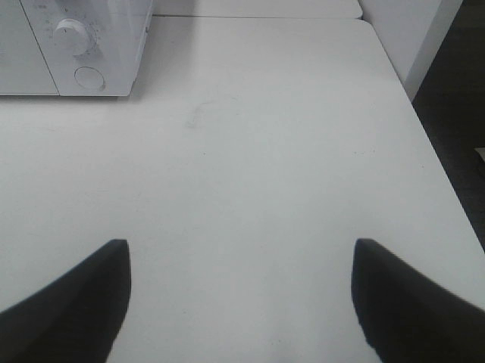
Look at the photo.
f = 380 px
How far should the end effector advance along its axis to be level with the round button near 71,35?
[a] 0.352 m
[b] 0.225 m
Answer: a
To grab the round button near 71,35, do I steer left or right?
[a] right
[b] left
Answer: b
